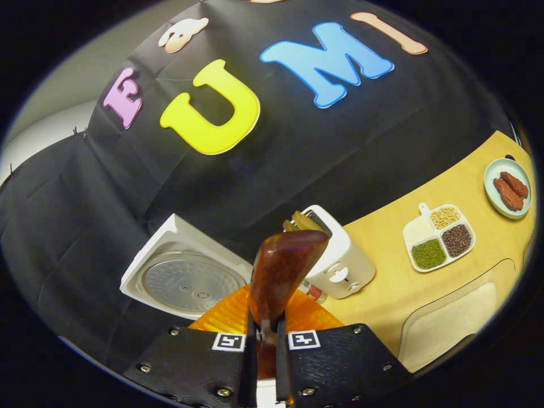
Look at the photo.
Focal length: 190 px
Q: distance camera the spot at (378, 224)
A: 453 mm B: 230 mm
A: A
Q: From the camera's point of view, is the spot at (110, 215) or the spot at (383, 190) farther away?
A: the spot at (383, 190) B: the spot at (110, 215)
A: B
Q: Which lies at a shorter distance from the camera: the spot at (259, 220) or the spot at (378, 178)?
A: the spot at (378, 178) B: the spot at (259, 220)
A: A
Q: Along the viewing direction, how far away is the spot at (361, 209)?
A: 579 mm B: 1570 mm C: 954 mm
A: A
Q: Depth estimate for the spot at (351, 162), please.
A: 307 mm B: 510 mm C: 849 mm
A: B
